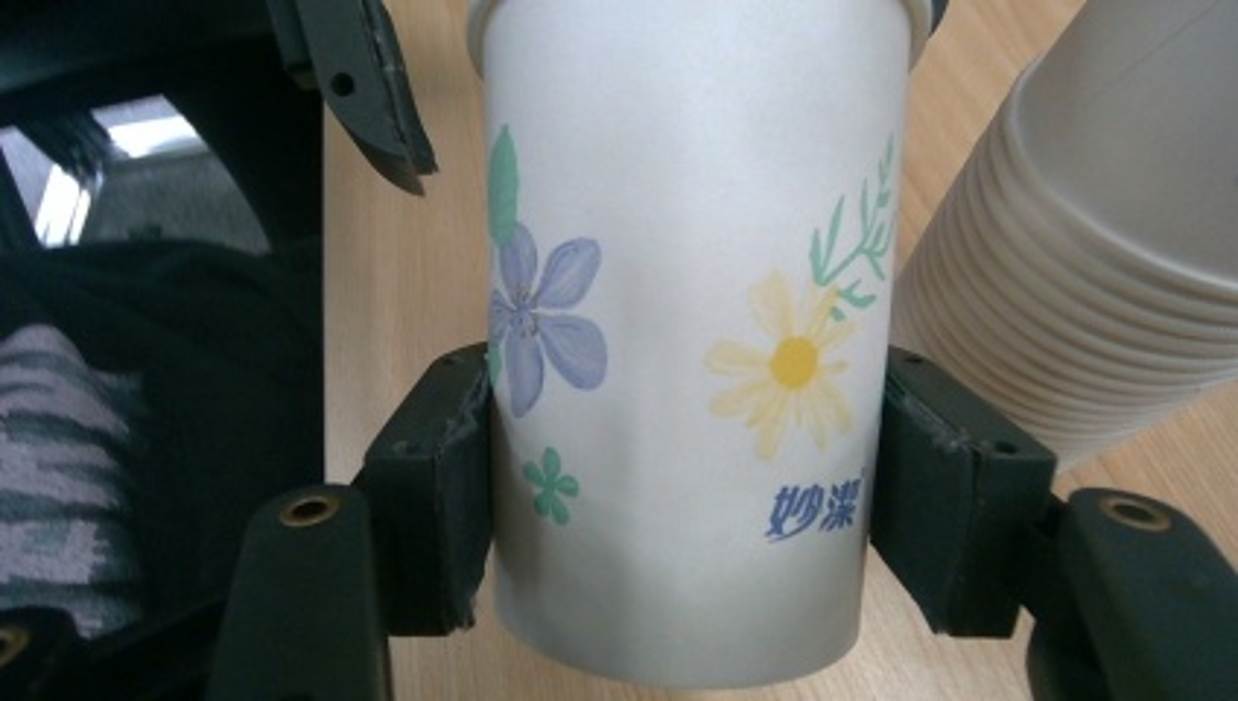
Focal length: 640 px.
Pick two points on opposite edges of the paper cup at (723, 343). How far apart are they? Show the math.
Real size ≈ 4.9 cm
Edge pixels: (491, 343), (886, 343)
Size in the image = 886 - 491 = 395 px
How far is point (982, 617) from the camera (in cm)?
7.3
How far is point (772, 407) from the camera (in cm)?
7.2
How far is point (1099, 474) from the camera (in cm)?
18.8
